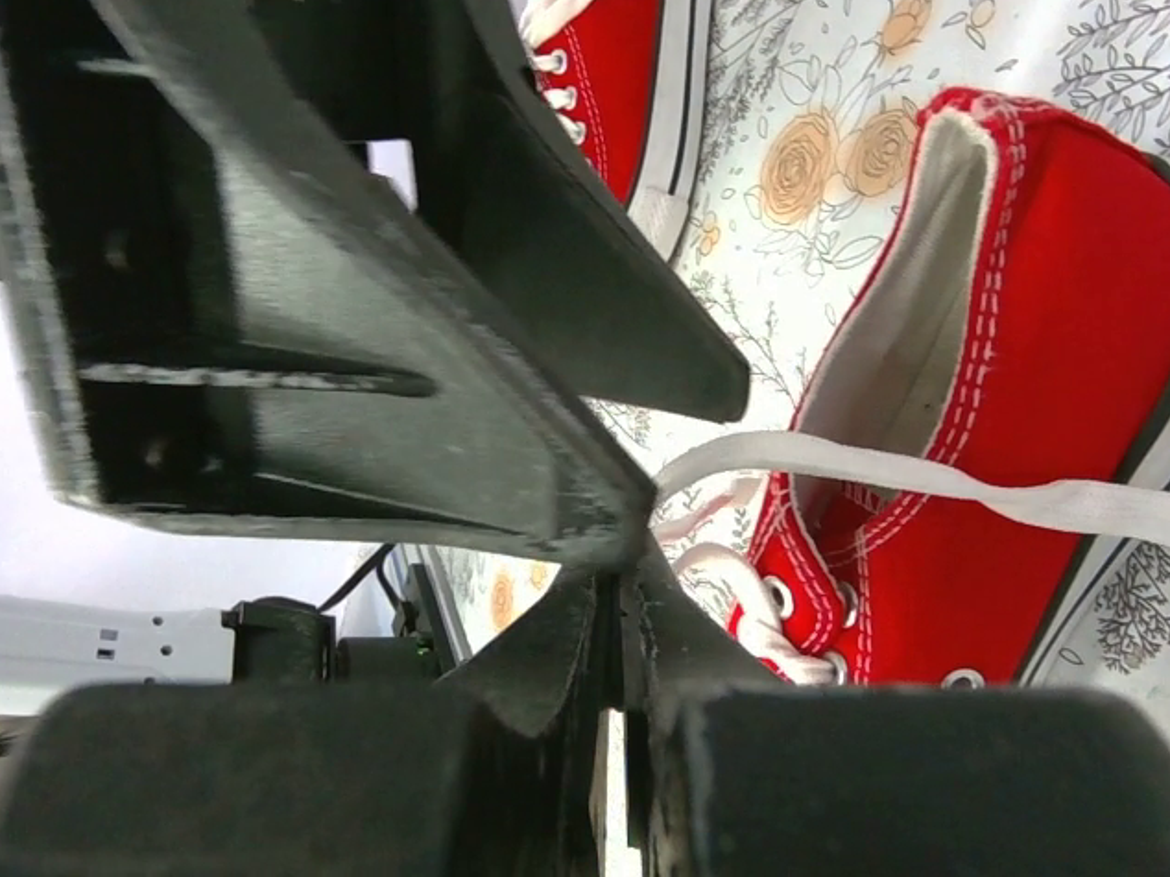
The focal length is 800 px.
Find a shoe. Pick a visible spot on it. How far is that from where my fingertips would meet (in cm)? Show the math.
Where the fingertips would meet: pixel (618, 541), depth ≈ 14.9 cm
Shoe: pixel (1047, 368), depth ≈ 13.5 cm
Forward = object depth - fingertip depth = 13.5 - 14.9 = -1.4 cm
Right of the fingertips ≈ 7.3 cm
Down from the fingertips ≈ -3.1 cm
Straight-line distance = √(forward² + right² + down²) = √((-1.4)² + 7.3² + (-3.1)²) = 8.1 cm
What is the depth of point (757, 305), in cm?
28.9
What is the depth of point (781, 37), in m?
0.295
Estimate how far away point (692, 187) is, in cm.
33.7
